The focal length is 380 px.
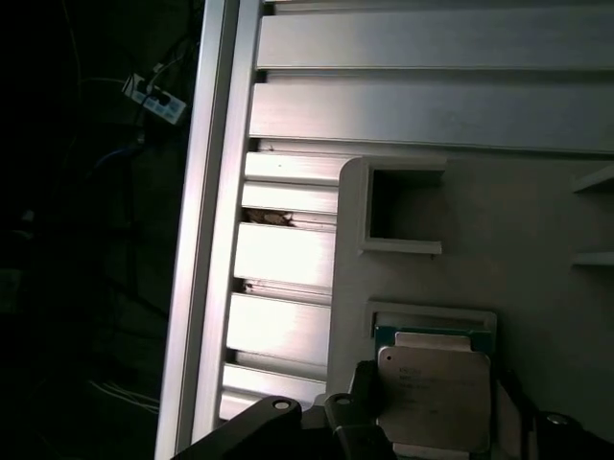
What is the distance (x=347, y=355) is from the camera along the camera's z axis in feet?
0.593

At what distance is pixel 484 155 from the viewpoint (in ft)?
0.601

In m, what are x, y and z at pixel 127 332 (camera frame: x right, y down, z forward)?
(-0.503, 0.268, 1.068)

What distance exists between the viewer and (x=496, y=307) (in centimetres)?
17.0

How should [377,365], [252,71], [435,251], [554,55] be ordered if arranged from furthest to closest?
[252,71]
[554,55]
[435,251]
[377,365]

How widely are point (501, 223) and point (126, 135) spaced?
114.9cm

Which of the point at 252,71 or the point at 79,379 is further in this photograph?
the point at 79,379

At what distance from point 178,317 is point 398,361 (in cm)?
13.1

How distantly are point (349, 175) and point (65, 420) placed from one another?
129.8 cm

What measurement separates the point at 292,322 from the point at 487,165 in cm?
12.2

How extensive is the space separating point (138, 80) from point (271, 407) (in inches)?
48.22

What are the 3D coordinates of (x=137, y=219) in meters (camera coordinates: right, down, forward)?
(-0.477, -0.050, 1.079)

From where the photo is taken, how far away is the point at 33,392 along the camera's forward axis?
114.0 cm

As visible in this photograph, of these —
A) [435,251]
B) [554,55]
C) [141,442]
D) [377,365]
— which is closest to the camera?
[377,365]

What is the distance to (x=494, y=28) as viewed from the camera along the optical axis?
0.184 meters

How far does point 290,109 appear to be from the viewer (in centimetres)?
20.5

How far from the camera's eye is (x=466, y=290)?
0.173 meters

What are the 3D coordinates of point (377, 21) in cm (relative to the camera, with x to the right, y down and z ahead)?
(3.8, -11.4, 19.9)

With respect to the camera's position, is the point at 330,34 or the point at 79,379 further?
the point at 79,379

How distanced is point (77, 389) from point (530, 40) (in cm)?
131.5

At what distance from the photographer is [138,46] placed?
1.113 meters

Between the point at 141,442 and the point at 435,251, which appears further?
the point at 141,442

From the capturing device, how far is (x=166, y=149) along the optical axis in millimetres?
1071
